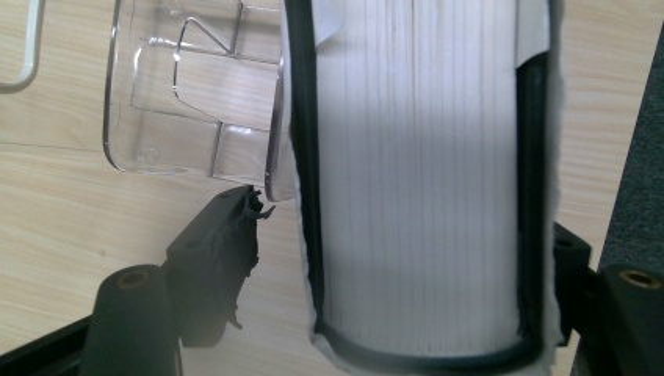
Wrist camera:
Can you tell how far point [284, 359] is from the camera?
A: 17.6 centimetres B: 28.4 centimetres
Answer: B: 28.4 centimetres
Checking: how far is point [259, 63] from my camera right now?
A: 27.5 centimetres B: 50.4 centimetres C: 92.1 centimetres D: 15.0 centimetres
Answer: A: 27.5 centimetres
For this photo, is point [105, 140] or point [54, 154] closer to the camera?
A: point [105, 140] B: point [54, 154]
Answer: A: point [105, 140]
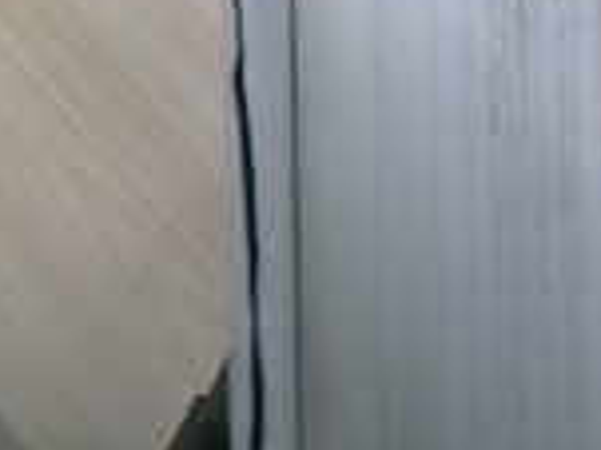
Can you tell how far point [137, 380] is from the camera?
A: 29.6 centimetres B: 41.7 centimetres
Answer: A: 29.6 centimetres
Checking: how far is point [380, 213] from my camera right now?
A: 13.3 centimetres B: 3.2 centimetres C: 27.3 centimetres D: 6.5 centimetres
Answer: D: 6.5 centimetres
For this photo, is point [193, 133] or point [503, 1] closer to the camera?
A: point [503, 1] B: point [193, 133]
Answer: A: point [503, 1]
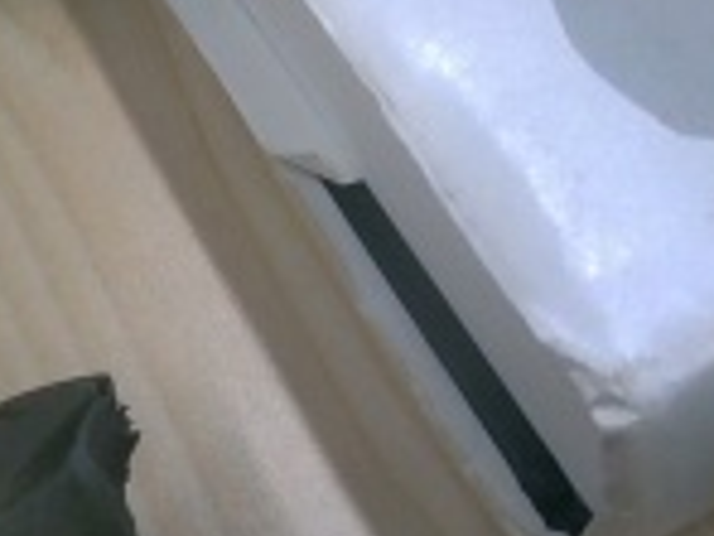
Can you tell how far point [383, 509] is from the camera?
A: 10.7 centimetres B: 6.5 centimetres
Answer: A: 10.7 centimetres
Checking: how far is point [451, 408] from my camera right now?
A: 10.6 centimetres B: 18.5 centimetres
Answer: A: 10.6 centimetres
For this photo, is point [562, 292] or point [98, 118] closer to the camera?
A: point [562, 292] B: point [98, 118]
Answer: A: point [562, 292]
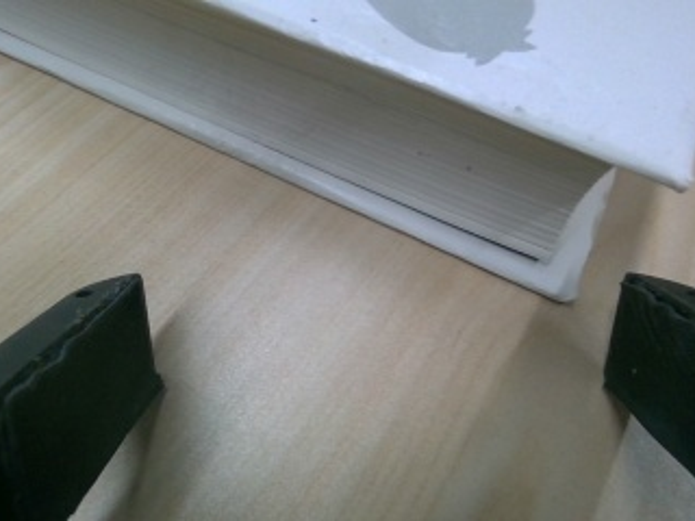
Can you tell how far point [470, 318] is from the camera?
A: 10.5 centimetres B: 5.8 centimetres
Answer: A: 10.5 centimetres
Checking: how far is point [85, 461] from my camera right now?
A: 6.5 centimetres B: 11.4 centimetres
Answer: A: 6.5 centimetres
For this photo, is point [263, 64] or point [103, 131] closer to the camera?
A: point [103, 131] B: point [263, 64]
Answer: B: point [263, 64]
